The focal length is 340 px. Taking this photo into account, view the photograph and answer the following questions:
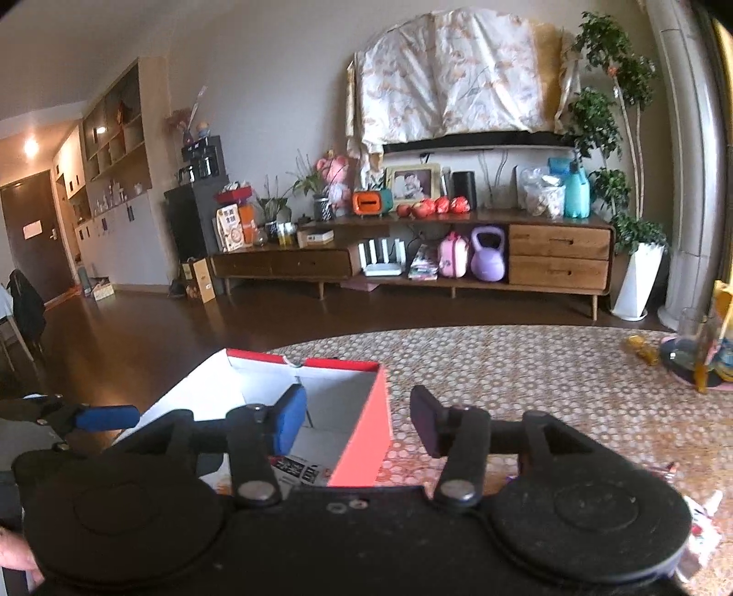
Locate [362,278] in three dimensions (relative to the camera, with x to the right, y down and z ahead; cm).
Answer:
(1.1, -18.7, 188.4)

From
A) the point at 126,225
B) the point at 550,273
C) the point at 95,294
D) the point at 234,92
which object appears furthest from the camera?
the point at 95,294

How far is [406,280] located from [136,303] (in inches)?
102.82

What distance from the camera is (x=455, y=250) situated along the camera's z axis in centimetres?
158.4

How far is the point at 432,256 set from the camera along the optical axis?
1729 millimetres

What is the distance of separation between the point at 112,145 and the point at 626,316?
4.412m

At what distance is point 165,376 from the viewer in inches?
61.27

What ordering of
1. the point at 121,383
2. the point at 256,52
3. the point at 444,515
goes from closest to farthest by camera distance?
the point at 444,515 < the point at 121,383 < the point at 256,52

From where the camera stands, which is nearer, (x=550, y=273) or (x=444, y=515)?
(x=444, y=515)

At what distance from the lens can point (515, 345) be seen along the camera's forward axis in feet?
1.651

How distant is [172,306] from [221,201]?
942mm

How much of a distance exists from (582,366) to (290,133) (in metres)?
2.168

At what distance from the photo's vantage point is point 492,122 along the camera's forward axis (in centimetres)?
135.7

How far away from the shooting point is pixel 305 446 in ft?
1.237

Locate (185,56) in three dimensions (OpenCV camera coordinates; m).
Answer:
(-1.481, -2.171, 1.994)

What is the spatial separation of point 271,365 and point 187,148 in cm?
264.1

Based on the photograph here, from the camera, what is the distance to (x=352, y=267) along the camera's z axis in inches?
73.61

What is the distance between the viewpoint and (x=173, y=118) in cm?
214.6

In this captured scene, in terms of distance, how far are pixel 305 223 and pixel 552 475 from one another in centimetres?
198.7

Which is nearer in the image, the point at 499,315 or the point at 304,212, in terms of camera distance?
the point at 499,315

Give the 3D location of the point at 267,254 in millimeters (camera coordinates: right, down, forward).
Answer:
(-582, -366, 2075)

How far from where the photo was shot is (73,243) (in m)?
3.785
